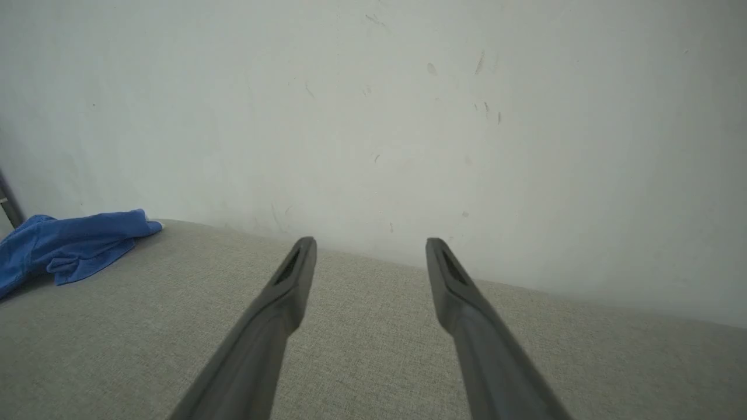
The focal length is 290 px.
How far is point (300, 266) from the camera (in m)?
0.091
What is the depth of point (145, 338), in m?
0.270
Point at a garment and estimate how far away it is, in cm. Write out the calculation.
Pixel: (64, 244)
Opposite edges: (70, 219), (84, 278)
Size in the image = √((84 − 70)² + (278 − 219)²) = 61 px
True size ≈ 8.1 cm
Depth = focal length × true size / size in the image = 290 × 8.1 / 61 = 38.5 cm
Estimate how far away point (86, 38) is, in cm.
59.8
